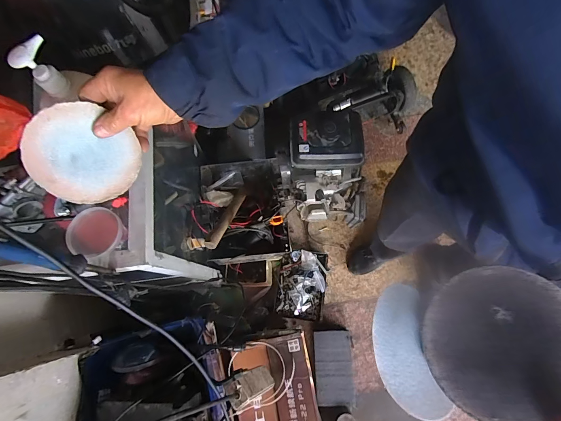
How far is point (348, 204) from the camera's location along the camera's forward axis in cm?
105.9

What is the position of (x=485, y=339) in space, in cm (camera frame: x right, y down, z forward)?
(16.4, 10.2, 23.9)

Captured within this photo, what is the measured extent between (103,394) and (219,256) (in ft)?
1.330

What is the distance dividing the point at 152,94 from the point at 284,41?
6.11 inches

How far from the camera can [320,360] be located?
1097 mm

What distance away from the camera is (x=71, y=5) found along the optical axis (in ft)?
1.445

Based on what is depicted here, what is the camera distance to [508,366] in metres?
0.232

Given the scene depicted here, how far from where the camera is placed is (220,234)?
79.4 centimetres

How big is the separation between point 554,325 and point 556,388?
4.5cm

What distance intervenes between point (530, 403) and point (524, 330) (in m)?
0.050

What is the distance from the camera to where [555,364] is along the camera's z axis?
22.6cm

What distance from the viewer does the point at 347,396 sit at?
107.0 centimetres

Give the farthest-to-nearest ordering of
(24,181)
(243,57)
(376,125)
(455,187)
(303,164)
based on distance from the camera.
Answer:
(376,125)
(303,164)
(24,181)
(455,187)
(243,57)

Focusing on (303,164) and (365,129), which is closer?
(303,164)

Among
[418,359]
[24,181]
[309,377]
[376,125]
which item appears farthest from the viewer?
[376,125]

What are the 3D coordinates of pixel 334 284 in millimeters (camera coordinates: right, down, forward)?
(218, 300, 1217)

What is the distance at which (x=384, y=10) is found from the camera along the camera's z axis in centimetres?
24.6

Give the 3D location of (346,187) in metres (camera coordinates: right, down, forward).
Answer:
(0.232, -0.081, 1.060)

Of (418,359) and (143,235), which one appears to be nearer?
(418,359)

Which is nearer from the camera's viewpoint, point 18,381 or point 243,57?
point 243,57

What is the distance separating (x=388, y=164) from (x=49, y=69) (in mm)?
1285

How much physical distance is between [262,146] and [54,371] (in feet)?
3.028

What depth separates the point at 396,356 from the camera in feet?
0.905
